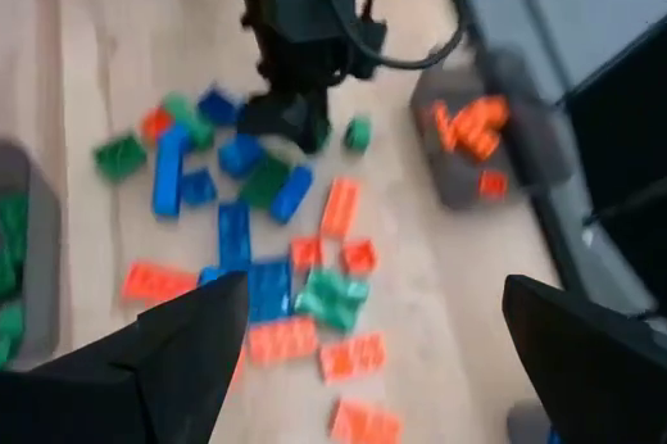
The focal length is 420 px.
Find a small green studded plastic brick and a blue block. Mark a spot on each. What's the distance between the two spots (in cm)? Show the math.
Small green studded plastic brick: at (122, 154), depth ≈ 43.1 cm
Blue block: at (293, 193), depth ≈ 44.6 cm
Gap in the image plane ≈ 18.2 cm
Depth gap = 44.6 - 43.1 = 1.5 cm
Total distance = √(gap in the image plane² + depth gap²) = √(18.2² + 1.5²) = 18.3 cm
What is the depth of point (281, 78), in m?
0.36
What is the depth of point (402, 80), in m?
0.56
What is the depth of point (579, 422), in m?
0.08
